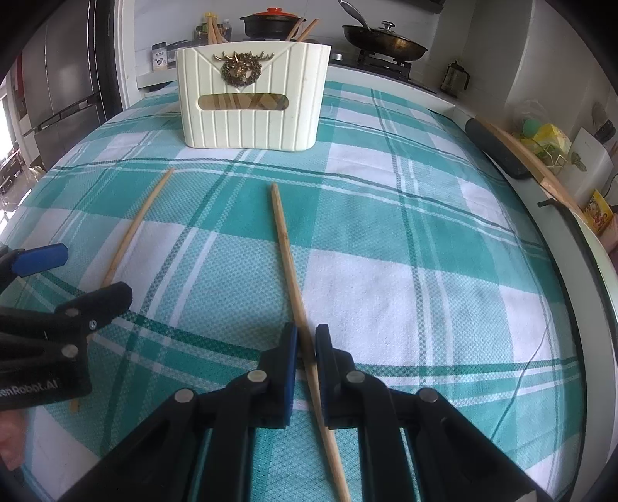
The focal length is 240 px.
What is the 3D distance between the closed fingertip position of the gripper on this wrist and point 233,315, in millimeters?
43

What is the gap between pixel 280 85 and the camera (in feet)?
0.580

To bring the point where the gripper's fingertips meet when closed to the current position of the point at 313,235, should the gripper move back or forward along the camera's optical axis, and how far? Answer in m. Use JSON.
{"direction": "forward", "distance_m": 0.043}

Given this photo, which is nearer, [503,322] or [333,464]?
[333,464]

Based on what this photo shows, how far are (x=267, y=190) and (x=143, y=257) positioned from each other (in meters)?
0.116

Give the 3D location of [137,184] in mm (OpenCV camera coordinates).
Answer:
(-174, -86, 190)

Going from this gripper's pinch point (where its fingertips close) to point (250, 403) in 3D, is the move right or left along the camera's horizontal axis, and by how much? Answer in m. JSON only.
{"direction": "left", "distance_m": 0.018}

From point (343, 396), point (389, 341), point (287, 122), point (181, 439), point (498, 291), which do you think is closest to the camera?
point (181, 439)

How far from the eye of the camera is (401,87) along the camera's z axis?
1.554 feet

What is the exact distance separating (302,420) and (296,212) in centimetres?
14.6

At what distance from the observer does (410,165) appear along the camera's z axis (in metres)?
0.261

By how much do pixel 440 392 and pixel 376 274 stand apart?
0.091 m

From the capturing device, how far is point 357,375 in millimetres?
75

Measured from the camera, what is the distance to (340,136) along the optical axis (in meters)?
0.283

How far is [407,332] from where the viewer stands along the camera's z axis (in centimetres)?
13.5

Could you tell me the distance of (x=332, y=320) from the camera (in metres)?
0.136

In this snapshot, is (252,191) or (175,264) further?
(252,191)

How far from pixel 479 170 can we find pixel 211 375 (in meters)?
0.474

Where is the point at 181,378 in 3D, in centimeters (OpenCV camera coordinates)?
(-6.6, 5.9, 10.4)

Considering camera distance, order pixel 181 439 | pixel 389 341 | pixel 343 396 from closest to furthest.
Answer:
pixel 181 439
pixel 343 396
pixel 389 341

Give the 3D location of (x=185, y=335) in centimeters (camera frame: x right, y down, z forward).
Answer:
(-6.7, 3.8, 11.8)

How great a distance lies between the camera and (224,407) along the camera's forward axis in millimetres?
59

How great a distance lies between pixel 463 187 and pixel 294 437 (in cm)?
33.3

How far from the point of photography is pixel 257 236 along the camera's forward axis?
16.5 centimetres

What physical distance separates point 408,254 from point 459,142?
1.394 feet

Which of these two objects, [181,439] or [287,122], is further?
[287,122]

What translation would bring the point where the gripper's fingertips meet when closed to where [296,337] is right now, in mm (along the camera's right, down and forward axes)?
(-5, -3, -18)
